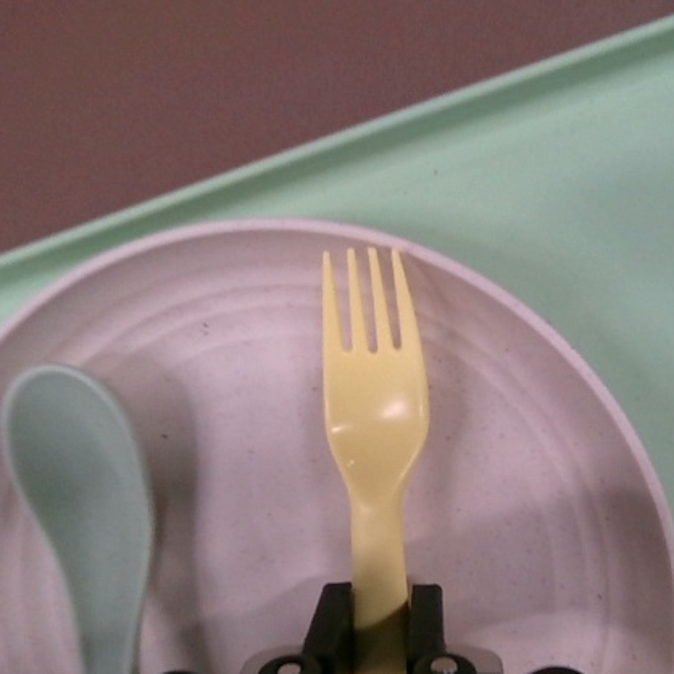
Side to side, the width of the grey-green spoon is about 1.1in.
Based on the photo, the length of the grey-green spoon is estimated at 3.1in.
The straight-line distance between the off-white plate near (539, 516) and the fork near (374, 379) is 2.4in.
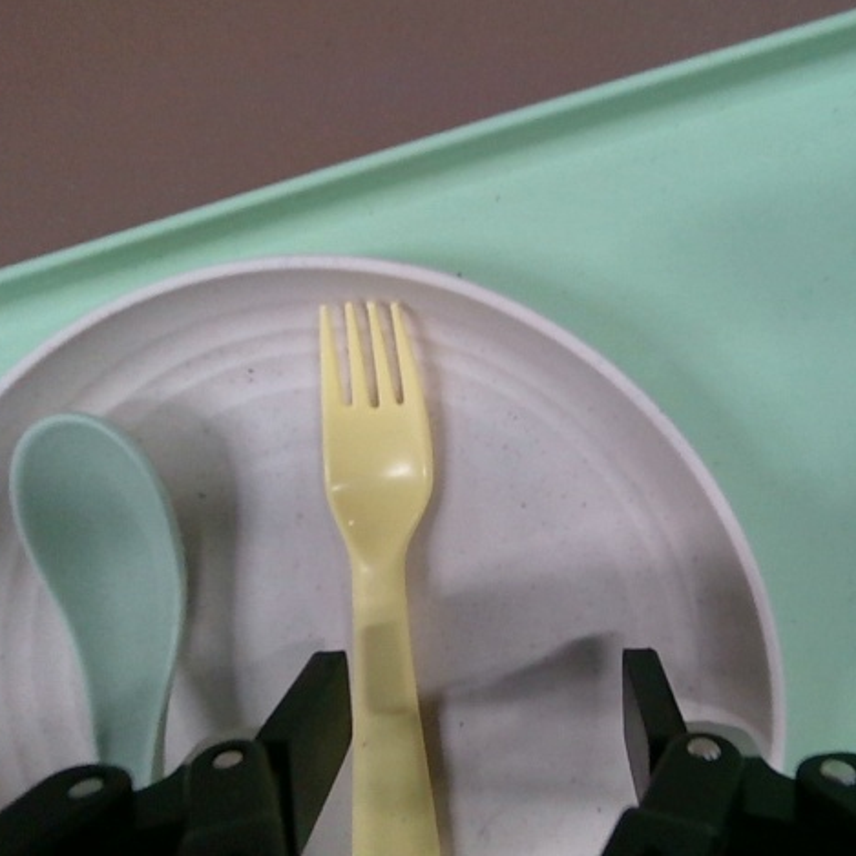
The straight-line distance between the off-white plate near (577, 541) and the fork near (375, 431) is 2.2in.
